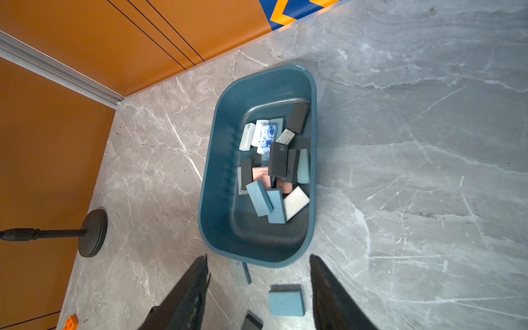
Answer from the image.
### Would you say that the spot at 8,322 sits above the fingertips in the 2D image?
no

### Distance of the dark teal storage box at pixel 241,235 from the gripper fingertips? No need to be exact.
about 0.21 meters

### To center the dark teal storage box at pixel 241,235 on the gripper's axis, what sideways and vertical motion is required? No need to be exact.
left: 0.03 meters and down: 0.14 meters

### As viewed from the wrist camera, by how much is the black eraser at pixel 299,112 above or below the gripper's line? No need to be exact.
up: 0.02 meters

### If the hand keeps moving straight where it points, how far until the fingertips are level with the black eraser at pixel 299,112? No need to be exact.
about 0.23 meters

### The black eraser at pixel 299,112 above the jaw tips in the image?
yes

